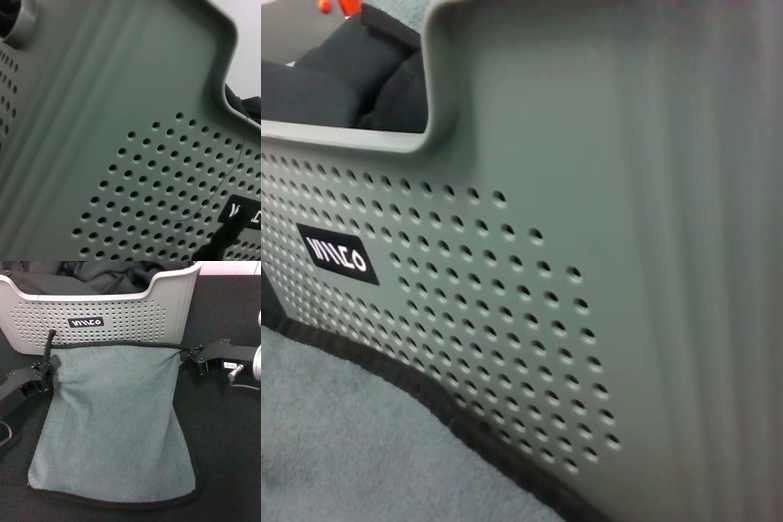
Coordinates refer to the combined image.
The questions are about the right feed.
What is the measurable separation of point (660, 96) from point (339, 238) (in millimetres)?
160

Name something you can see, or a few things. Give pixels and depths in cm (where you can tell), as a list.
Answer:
- box wall (587,273): 16.8 cm
- towel (349,458)

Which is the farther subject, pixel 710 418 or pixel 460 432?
pixel 460 432

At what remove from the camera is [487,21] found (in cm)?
14.2

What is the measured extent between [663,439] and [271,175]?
19.3 centimetres

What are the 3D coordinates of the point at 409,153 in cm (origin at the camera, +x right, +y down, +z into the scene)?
(-3.1, -2.9, 18.0)

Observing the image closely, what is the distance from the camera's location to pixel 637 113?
136mm

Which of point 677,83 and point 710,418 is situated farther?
point 710,418

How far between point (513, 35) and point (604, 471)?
0.137 meters

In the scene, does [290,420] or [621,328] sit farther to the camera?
[290,420]

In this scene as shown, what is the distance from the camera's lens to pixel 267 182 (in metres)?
0.287

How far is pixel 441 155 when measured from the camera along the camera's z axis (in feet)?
0.592

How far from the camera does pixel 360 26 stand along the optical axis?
0.316 meters

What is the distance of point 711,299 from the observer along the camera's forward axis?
0.155m

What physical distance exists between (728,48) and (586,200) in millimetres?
46

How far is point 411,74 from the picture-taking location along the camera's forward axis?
193mm

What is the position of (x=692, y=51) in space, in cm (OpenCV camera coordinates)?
(3.2, -3.9, 12.6)

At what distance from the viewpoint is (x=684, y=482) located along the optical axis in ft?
0.623
